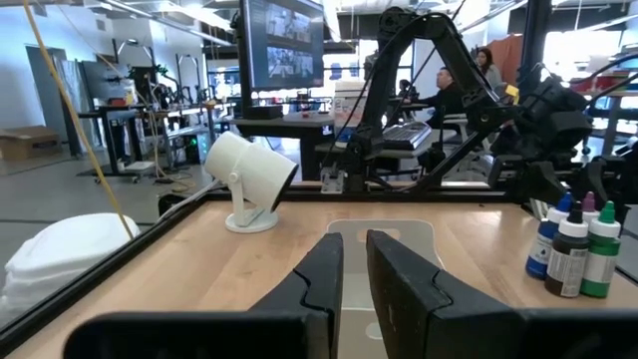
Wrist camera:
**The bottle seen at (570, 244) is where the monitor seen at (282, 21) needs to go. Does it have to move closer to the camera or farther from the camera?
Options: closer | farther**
closer

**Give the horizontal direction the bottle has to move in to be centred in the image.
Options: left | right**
left

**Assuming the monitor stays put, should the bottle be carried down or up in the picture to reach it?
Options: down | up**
up

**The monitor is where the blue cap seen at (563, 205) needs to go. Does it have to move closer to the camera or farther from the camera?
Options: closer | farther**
farther

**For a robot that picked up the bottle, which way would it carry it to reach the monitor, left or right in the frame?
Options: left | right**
left

